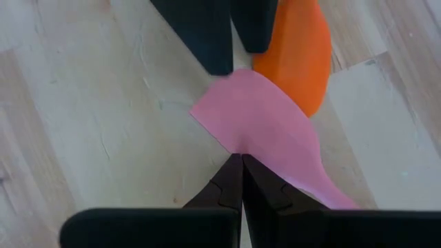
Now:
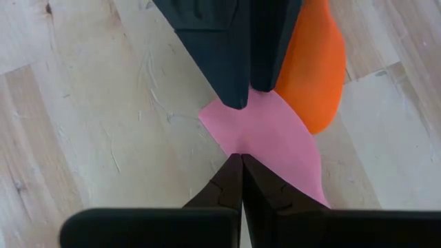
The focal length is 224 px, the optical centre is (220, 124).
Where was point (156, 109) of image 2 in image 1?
[147, 96]
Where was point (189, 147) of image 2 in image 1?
[181, 135]
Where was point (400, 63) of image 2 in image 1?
[388, 52]
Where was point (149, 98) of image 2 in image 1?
[140, 84]
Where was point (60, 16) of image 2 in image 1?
out of view
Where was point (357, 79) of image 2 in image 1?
[347, 68]
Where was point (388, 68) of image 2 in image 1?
[377, 57]
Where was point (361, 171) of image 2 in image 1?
[351, 157]
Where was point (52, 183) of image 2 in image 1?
[37, 172]
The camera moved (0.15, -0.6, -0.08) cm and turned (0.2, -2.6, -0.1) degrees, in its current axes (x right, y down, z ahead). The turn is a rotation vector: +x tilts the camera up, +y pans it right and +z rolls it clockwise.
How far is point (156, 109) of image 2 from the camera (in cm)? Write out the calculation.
In image 1: (147, 96)
Lens distortion: small
Without the rotation = (147, 96) rotated by (-0.2, 2.6, 0.1) degrees = (158, 97)
Disparity in y = 97 − 109 = -12 px
Pixels from centre = 97 − 124 = -27 px
Depth = (focal length × move down − pixels from centre × move ahead) / disparity = (224 × (-0.6) − (-27) × (-0.08)) / (-12) = (-134.4 − 2.16) / (-12) = -136.56 / (-12) = 11.4 cm
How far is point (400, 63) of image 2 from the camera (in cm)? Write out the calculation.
In image 1: (388, 52)
Lens distortion: small
Without the rotation = (388, 52) rotated by (-0.2, 2.6, 0.1) degrees = (404, 51)
Disparity in y = 51 − 63 = -12 px
Pixels from centre = 51 − 124 = -73 px
Depth = (focal length × move down − pixels from centre × move ahead) / disparity = (224 × (-0.6) − (-73) × (-0.08)) / (-12) = (-134.4 − 5.84) / (-12) = -140.24 / (-12) = 11.7 cm
